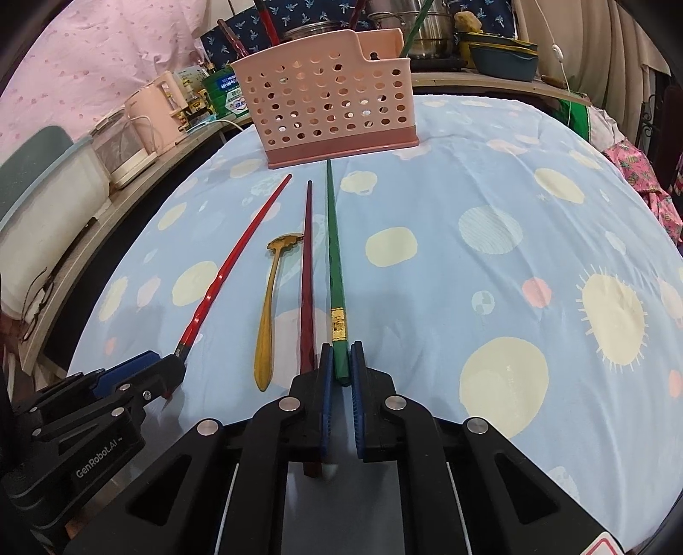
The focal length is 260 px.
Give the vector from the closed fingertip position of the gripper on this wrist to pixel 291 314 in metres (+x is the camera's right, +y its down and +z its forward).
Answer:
(-0.031, -0.021, 0.020)

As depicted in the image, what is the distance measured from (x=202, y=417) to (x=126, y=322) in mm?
147

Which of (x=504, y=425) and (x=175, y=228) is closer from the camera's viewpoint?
(x=504, y=425)

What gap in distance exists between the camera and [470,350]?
4.41 inches

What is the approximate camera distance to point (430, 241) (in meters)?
0.16

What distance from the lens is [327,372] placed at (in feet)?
0.33

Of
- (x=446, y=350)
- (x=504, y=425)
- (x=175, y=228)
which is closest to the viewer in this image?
(x=504, y=425)

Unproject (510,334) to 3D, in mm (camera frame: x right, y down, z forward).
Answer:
(83, 23, 110)

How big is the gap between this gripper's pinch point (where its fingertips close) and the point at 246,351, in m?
0.06

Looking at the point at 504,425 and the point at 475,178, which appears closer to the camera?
the point at 504,425

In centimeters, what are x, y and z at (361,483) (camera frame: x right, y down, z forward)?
(0.7, 8.0, 8.6)

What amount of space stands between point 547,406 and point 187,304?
234 millimetres

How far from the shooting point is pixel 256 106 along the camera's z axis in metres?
0.23

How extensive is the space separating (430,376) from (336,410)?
0.147 feet

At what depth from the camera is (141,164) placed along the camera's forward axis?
1.579ft

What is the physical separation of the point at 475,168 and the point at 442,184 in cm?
4.6

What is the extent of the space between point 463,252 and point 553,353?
0.08 meters

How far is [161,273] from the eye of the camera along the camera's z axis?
214mm

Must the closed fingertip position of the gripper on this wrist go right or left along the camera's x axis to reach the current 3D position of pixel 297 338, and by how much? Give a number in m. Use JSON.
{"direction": "left", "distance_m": 0.026}

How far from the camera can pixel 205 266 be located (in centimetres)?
20.1

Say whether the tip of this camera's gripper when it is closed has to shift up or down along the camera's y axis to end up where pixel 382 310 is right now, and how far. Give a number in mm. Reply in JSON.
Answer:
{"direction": "up", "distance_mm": 24}

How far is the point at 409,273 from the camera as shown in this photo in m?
0.15

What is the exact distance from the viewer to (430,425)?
0.06 meters

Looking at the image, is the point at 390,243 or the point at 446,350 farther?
the point at 390,243

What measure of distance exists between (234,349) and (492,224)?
18.3cm

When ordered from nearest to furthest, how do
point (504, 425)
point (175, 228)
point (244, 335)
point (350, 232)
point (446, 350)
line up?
1. point (504, 425)
2. point (446, 350)
3. point (244, 335)
4. point (350, 232)
5. point (175, 228)

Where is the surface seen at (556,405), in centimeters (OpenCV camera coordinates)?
(9.8, 5.4, 8.2)
